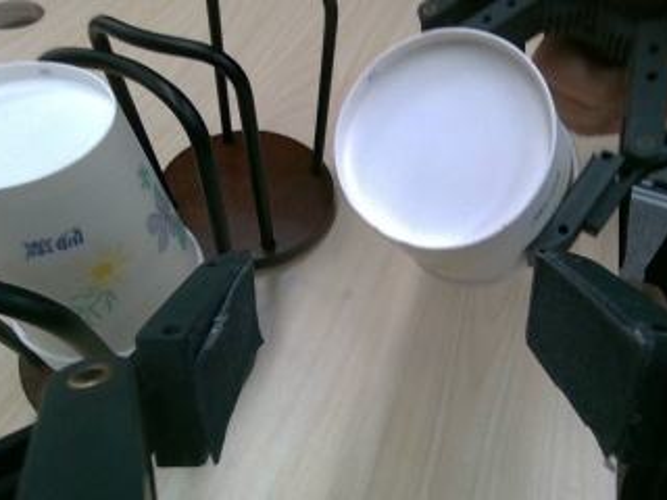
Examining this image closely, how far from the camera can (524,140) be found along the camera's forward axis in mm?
102

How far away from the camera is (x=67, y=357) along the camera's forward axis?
0.535 ft

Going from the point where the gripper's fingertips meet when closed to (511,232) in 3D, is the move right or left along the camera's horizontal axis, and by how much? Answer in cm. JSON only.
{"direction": "right", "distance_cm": 2.9}

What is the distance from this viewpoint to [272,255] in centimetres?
25.2

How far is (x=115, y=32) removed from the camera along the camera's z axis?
0.16m

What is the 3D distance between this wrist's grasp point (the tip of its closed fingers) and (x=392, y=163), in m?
0.03

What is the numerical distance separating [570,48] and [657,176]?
4.400 ft

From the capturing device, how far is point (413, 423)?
0.698ft

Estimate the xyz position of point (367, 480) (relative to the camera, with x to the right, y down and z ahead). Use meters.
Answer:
(0.015, 0.101, 0.198)

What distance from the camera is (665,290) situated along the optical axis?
18.29 inches

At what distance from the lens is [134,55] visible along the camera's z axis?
1.220 ft

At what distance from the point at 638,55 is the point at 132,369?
165mm

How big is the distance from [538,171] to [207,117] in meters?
0.28

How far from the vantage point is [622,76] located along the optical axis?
169 millimetres

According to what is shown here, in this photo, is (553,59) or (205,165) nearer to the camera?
(205,165)

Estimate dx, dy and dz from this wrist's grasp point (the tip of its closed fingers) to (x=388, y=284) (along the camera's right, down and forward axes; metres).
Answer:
(0.018, 0.012, 0.144)

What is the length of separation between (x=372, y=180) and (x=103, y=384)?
76mm

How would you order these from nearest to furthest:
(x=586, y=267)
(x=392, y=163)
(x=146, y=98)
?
(x=586, y=267), (x=392, y=163), (x=146, y=98)

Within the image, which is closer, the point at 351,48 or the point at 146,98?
the point at 146,98

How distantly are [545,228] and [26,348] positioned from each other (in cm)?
20.9

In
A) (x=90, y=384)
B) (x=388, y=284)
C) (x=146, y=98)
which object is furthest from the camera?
(x=146, y=98)

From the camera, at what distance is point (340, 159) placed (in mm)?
116

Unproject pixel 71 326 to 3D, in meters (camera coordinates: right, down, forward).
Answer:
(-0.063, 0.018, 0.112)

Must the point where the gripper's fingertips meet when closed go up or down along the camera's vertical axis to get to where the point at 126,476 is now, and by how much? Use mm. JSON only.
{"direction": "down", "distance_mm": 17}

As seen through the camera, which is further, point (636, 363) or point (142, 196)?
point (142, 196)

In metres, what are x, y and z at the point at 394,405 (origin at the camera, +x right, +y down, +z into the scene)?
(0.030, 0.075, 0.218)
